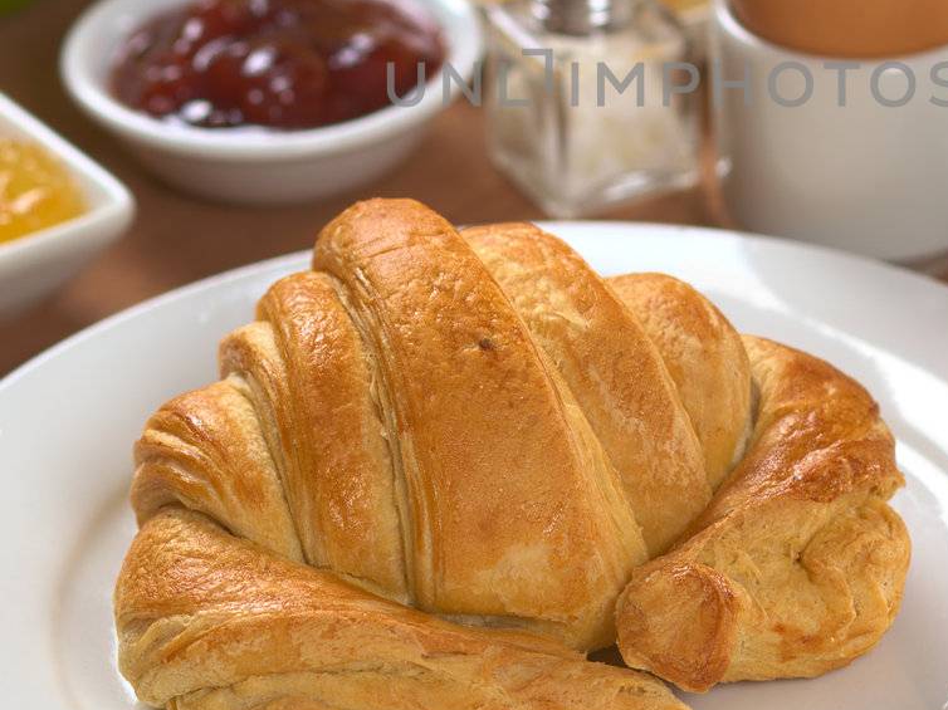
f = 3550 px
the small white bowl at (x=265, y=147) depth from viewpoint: 59.6 cm
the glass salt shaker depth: 60.8 cm
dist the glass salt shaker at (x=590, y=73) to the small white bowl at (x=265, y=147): 5.7 cm
